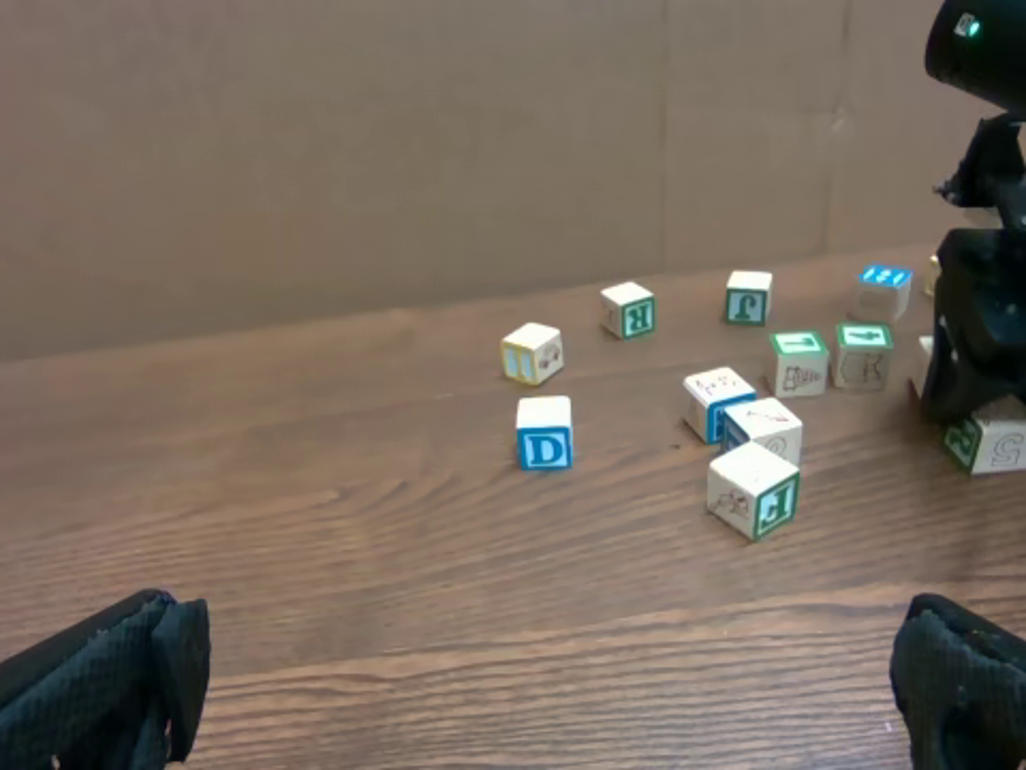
Before I do anything, I need to know how wide the letter cube at (751, 478) is. Round it. Write numbers in words. Answer: Two inches
Could you tell me whether the animal-picture cube at (533, 345) would fit into a gap 0.7 inches wide? Answer: No
Which is closer to the camera if you compare the animal-picture cube at (533, 345) and the letter cube at (751, 478)? Answer: The letter cube
